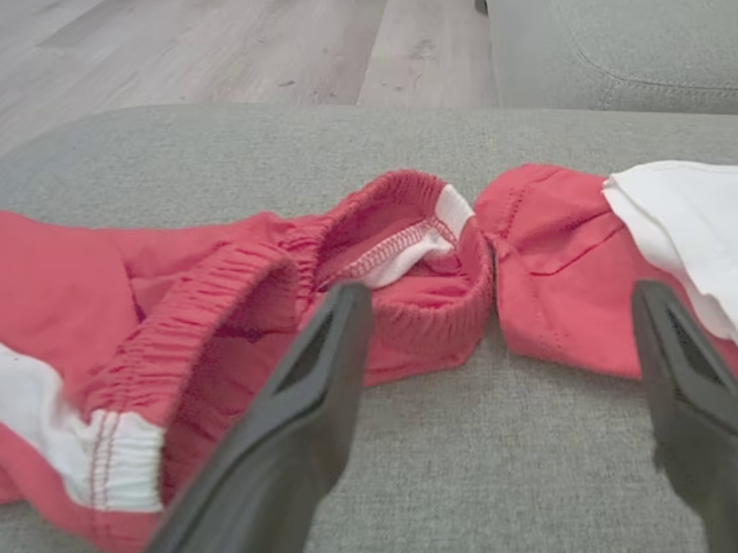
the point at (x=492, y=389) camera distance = 199 mm
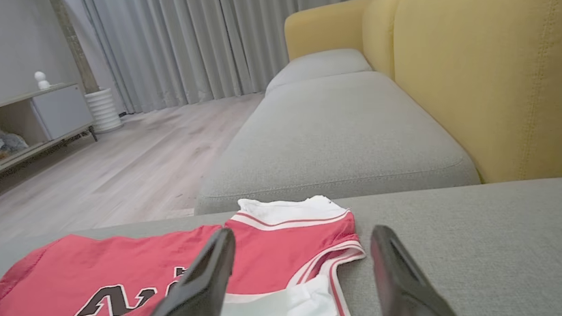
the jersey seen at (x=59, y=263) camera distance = 412 mm
